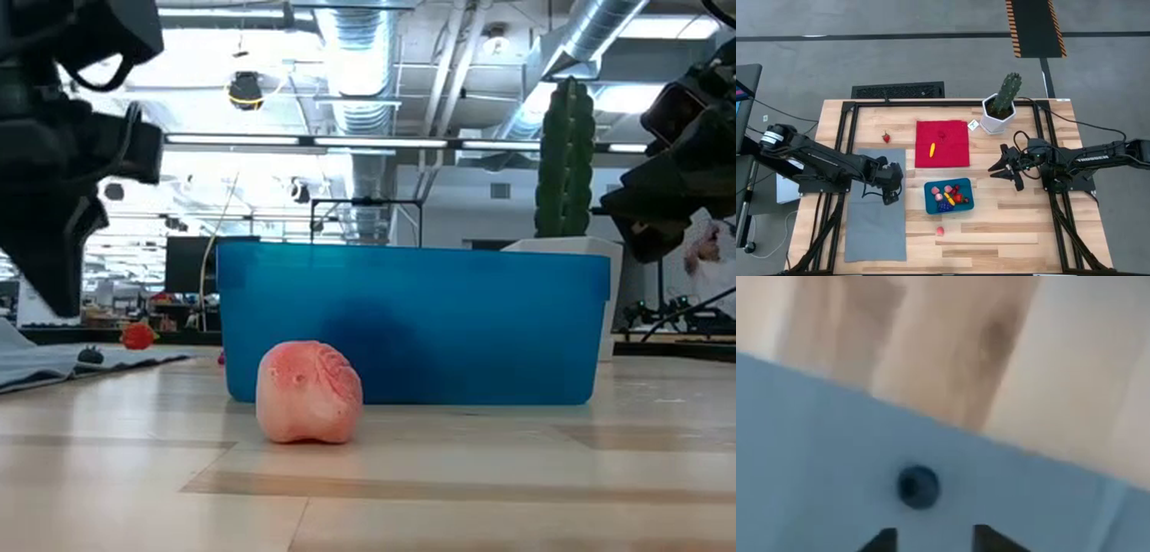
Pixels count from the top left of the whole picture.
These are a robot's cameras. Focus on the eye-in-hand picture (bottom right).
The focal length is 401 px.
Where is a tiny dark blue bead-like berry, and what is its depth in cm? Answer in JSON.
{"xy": [917, 486], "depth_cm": 14.6}
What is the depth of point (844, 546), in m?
0.147
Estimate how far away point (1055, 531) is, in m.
0.148
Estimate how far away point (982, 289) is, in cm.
14.6
